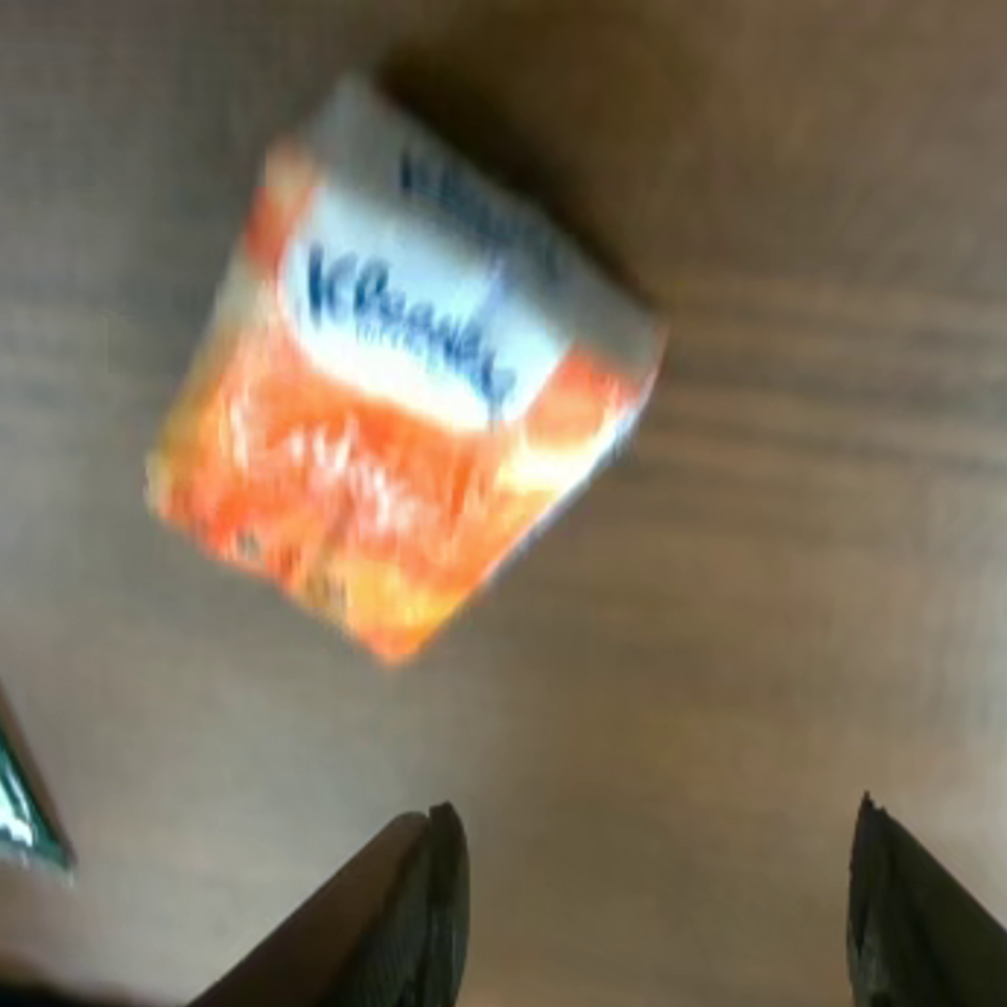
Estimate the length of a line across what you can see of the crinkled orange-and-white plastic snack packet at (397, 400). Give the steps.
Physical span ≈ 5.1 cm
Endpoints: (229, 275), (550, 513)
Apparent span = √((550 - 229)² + (513 - 275)²) = 400 px
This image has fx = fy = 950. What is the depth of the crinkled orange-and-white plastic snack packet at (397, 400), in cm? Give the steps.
Depth = focal length · physical span / apparent span = 950 · 5.1 / 400 = 12.1 cm
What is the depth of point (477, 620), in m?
0.19
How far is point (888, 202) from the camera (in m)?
0.12
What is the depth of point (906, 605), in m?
0.16
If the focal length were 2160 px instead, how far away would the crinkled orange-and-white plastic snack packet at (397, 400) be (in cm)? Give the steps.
Depth = focal length · physical span / apparent span = 2160 · 5.1 / 400 = 27.5 cm
